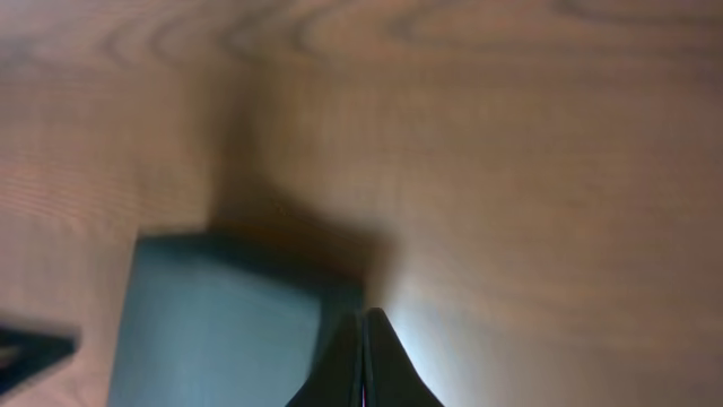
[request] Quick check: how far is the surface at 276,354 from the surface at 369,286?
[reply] 104 millimetres
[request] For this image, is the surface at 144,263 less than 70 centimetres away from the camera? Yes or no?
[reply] yes
